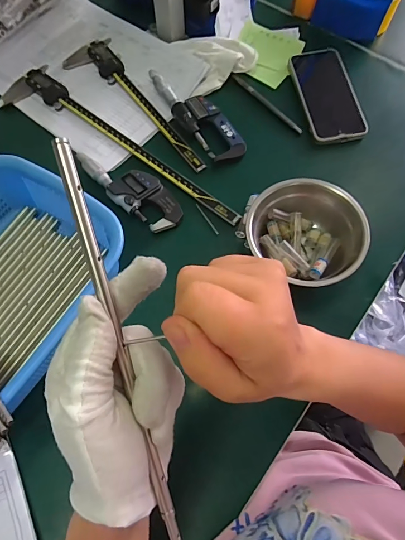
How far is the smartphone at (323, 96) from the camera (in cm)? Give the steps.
Edge pixels: (312, 51), (344, 142)
True size across the line of sight: about 13.5 cm
Size in pixels = sqrt((344 - 312)^2 + (142 - 51)^2) = 96 px
Focal length: about 360 px
Depth = focal length * true size / size in pixels = 360 * 13.5 / 96 = 50.6 cm
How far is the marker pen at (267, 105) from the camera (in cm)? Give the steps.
Edge pixels: (233, 75), (301, 134)
True size across the line of sight: about 12.7 cm
Size in pixels = sqrt((301 - 233)^2 + (134 - 75)^2) = 90 px
Depth = focal length * true size / size in pixels = 360 * 12.7 / 90 = 50.8 cm
